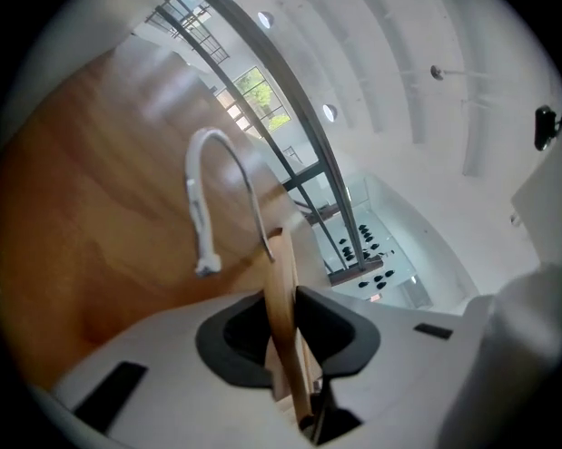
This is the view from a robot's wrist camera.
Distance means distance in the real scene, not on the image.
The distance separating pixel 359,200 and pixel 214,107 is roughly 488.3 centimetres.
Pixel 334,100 lies at roughly 371.6 centimetres from the camera.
Pixel 312,208 sits 89.2 centimetres from the camera.
Comparing pixel 359,200 and pixel 214,107, the more distant object is pixel 359,200.
In this image, the depth of pixel 319,170 is roughly 68.7 centimetres.
Measured from the camera, pixel 300,209 is 276.1 centimetres away.
Pixel 320,141 sits 57.6 centimetres from the camera.
